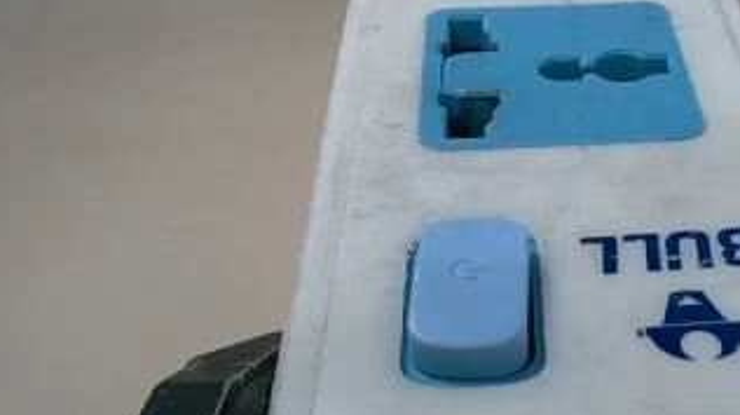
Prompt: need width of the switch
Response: About 0.010 metres.

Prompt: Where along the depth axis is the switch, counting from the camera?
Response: 0.082 metres or so.

